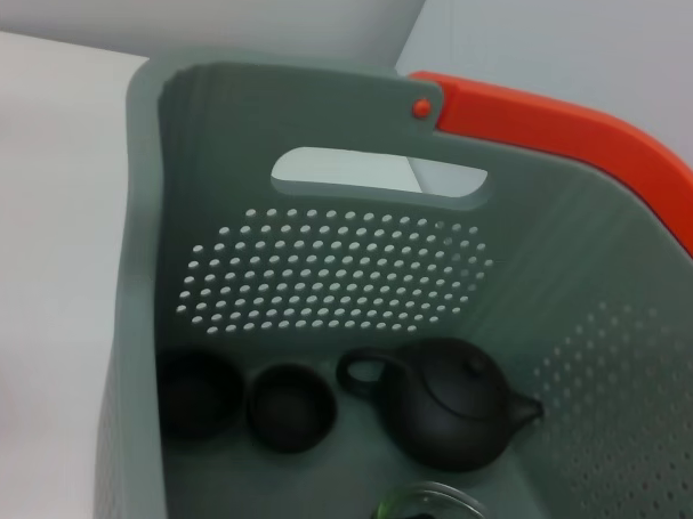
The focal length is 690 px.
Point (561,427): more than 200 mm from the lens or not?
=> Yep
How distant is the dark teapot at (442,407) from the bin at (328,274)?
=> Just about 93 mm.
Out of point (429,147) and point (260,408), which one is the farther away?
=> Looks like point (260,408).
